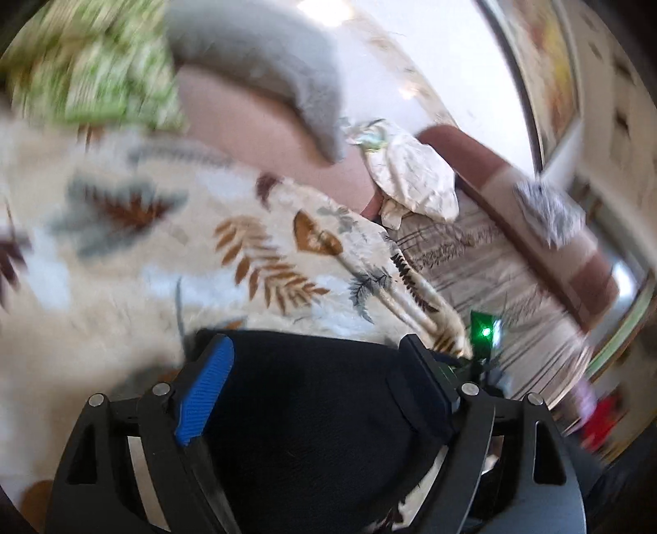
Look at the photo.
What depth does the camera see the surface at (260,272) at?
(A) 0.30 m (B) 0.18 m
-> (A)
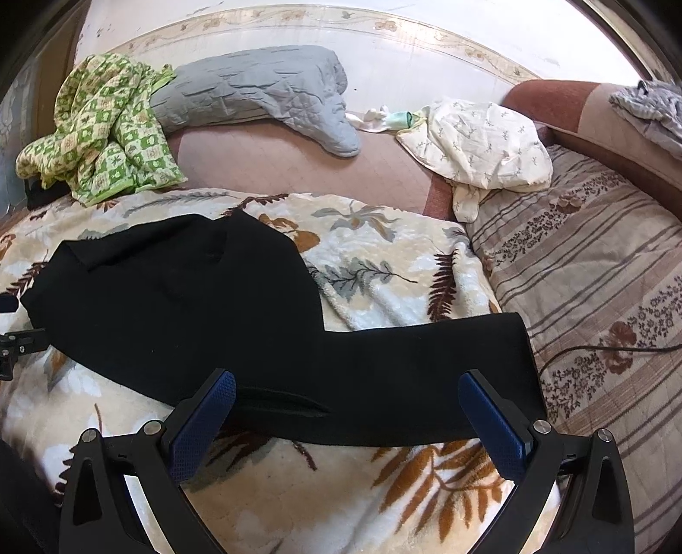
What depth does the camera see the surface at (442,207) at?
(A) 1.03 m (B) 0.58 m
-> (B)
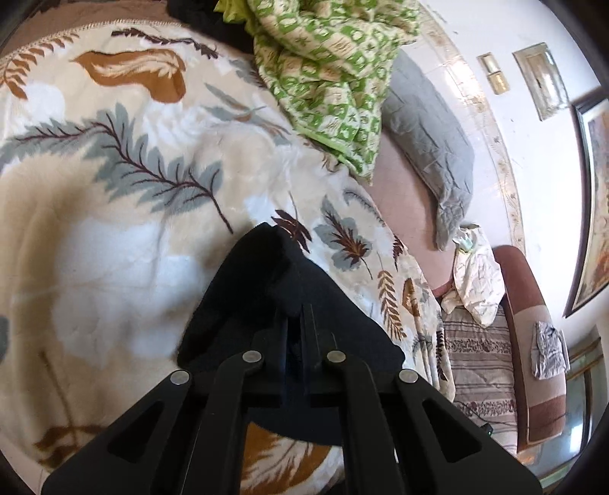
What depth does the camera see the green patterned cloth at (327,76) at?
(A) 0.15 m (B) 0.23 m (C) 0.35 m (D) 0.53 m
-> (C)
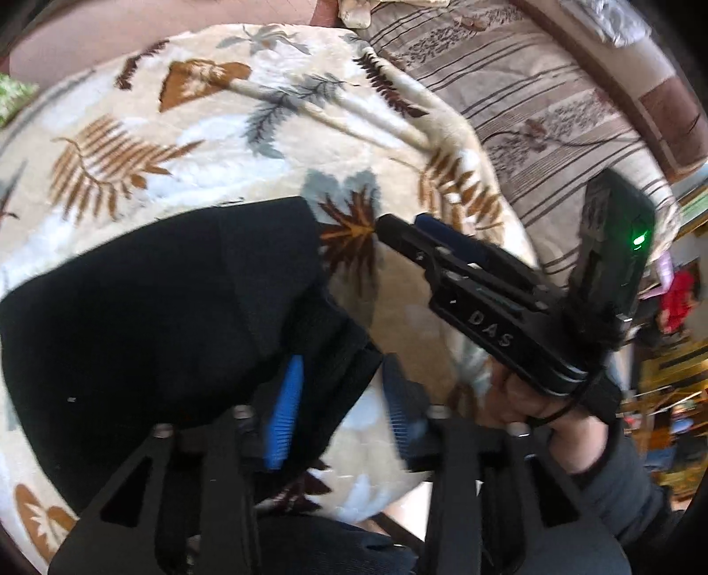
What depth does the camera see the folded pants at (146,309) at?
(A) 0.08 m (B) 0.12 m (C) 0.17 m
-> (B)
